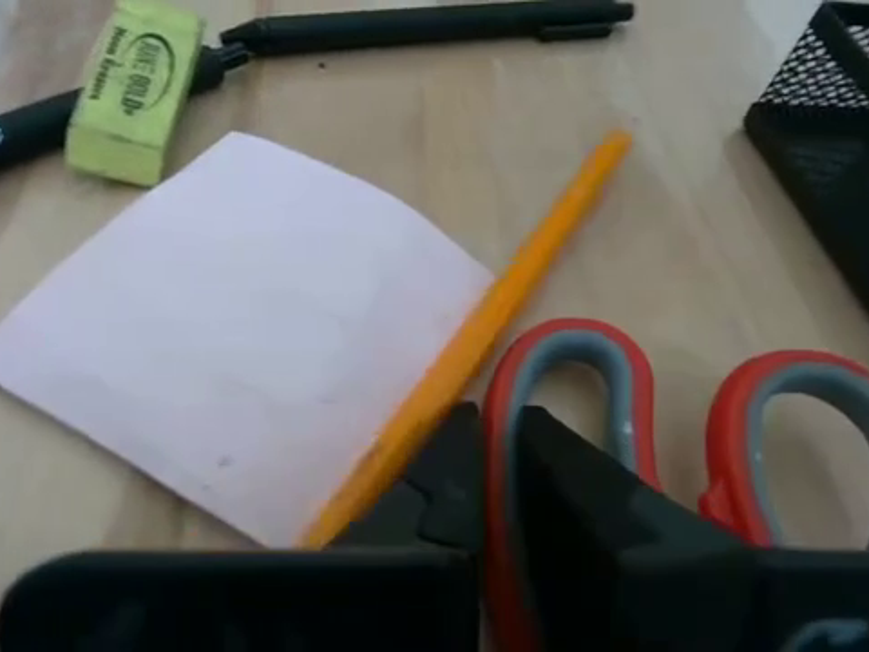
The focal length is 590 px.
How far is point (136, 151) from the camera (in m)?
0.106
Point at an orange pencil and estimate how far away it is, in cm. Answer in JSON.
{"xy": [439, 390], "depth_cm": 9.1}
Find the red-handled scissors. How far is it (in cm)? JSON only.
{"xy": [817, 373], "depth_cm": 9.3}
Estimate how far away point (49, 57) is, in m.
0.124
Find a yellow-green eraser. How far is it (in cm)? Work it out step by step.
Position in the image: (140, 66)
Endpoints: (85, 76), (181, 105)
Size in the image = √((181 − 85)² + (105 − 76)²) = 100 px
Physical size ≈ 2.0 cm
Distance = focal length × physical size ÷ size in the image = 590 × 2.0 ÷ 100 = 11.8 cm
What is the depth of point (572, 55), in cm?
15.2
